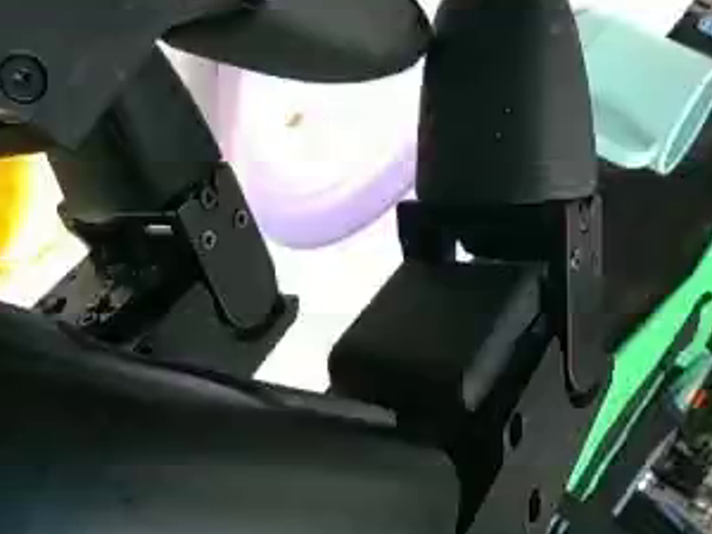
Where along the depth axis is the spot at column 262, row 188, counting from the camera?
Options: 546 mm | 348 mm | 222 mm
348 mm
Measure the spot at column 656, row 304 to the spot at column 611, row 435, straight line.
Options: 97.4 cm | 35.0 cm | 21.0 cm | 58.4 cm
21.0 cm
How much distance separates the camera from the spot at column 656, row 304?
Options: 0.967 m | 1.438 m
0.967 m
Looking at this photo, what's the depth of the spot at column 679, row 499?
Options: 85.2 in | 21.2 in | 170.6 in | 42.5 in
170.6 in
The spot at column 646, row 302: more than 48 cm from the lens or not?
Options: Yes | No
Yes
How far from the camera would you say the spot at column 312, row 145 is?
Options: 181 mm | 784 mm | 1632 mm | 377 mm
377 mm
